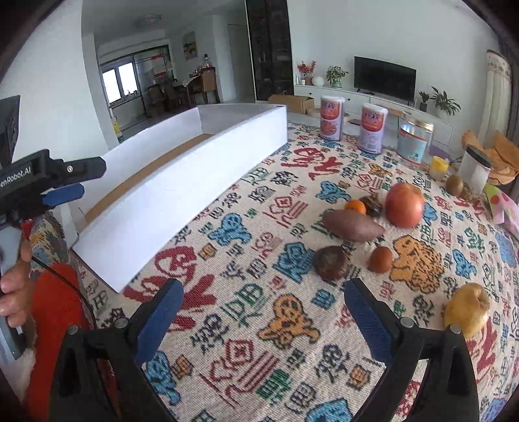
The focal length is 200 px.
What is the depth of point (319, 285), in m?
0.206
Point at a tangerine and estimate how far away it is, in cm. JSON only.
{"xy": [355, 206], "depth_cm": 25.2}
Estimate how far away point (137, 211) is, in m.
0.211
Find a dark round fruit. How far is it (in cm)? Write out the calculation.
Location: (331, 262)
Opposite edges: (314, 269), (347, 257)
Apparent span = sqrt((347 - 314)^2 + (269 - 257)^2) = 35 px
Real span ≈ 3.7 cm
Distance from the camera = focal length * real span / apparent span = 200 * 3.7 / 35 = 21.1 cm
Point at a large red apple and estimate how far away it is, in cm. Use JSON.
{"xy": [404, 204], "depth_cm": 22.7}
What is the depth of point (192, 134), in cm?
57.0
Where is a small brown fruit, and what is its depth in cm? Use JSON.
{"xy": [380, 259], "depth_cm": 19.3}
